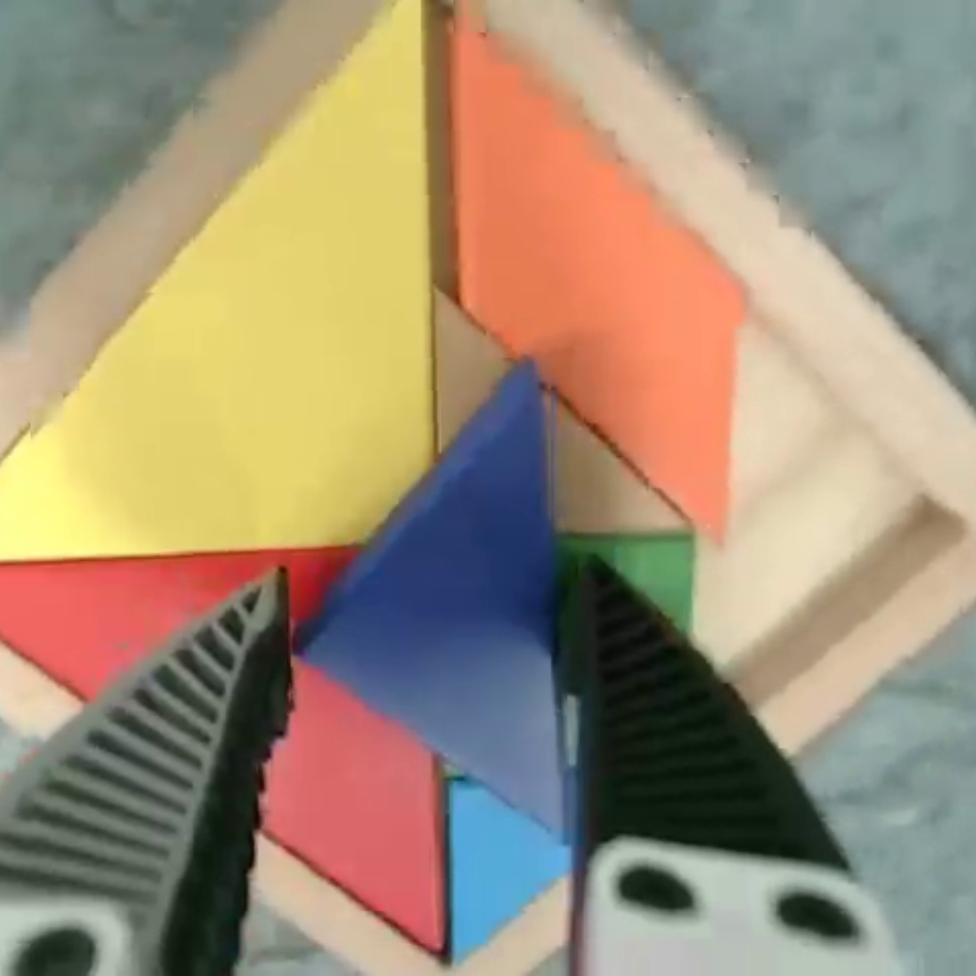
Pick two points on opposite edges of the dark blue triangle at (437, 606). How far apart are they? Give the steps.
Actual size ≈ 3.0 cm
Endpoints: (315, 614), (553, 600)
Apparent size = √((553 − 315)² + (614 − 600)²) = 238 px
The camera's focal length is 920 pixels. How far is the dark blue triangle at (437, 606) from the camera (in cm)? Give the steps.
Depth = focal length × actual size ÷ apparent size = 920 × 3.0 ÷ 238 = 11.6 cm
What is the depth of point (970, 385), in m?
0.12
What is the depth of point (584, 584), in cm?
11.1
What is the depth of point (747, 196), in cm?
10.8
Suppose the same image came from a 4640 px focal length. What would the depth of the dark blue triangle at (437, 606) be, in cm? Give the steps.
Depth = focal length × actual size ÷ apparent size = 4640 × 3.0 ÷ 238 = 58.5 cm
